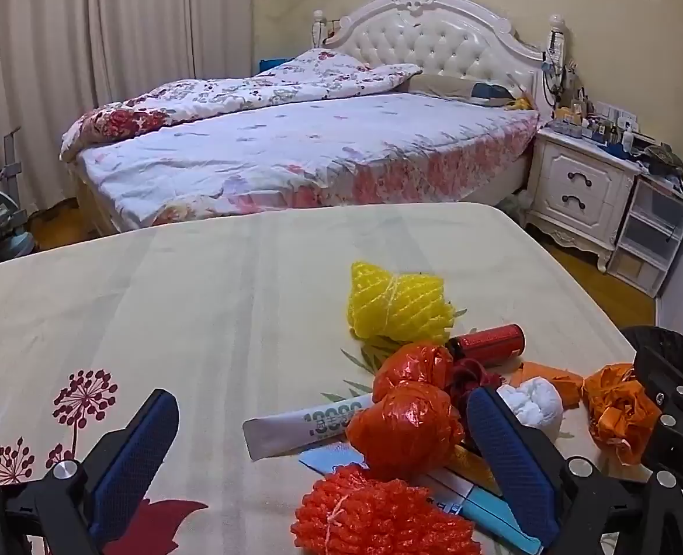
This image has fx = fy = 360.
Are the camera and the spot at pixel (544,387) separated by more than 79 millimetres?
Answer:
Yes
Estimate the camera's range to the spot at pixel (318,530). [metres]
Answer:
Around 0.110 metres
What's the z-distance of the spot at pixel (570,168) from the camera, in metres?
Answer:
Around 1.355 metres
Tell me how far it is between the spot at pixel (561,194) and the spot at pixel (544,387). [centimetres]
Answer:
Around 164.9 centimetres
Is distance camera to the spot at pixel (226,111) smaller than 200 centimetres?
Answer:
Yes
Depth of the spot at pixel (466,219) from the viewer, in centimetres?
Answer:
Around 40.8 centimetres
